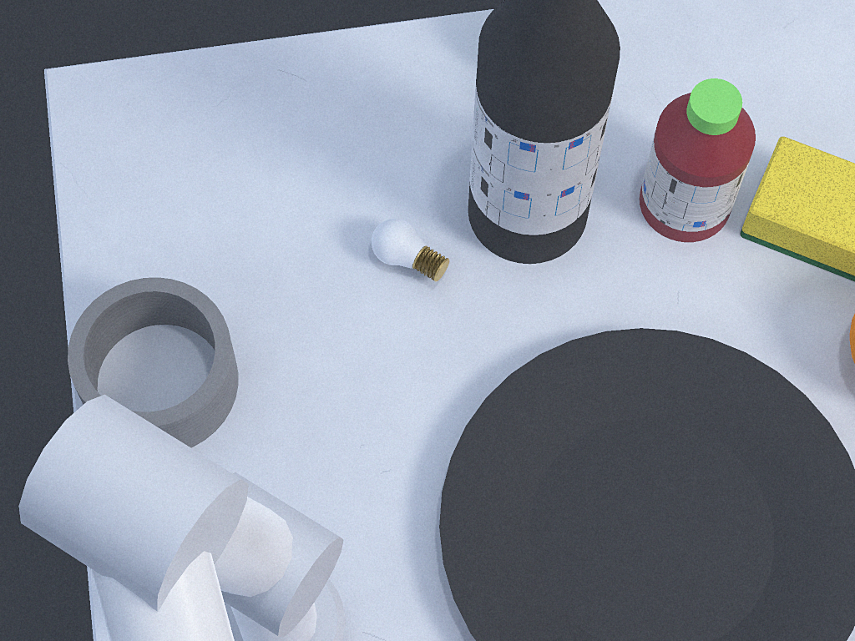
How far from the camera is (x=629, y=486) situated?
3.316ft

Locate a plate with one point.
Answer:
(650, 500)

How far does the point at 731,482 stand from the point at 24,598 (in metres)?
1.073

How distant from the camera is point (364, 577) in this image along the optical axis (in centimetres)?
99.1

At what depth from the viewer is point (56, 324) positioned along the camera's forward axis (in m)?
1.999

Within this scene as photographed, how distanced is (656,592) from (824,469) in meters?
0.123

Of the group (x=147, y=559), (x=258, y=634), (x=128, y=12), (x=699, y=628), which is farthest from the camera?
(x=128, y=12)

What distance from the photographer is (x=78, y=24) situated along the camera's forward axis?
2.168 m

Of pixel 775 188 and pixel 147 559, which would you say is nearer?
pixel 147 559

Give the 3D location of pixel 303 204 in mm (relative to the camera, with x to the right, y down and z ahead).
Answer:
(-79, -73, 1090)

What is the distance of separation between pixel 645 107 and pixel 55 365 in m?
1.047

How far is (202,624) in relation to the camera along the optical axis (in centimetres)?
61.5

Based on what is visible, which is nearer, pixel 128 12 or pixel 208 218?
pixel 208 218

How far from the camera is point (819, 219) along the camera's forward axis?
1.048 metres

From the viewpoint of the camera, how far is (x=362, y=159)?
110.3 cm

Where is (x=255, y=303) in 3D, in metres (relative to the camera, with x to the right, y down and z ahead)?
(-0.106, -0.011, 1.061)

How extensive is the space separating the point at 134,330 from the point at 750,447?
14.89 inches

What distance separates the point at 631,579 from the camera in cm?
98.8
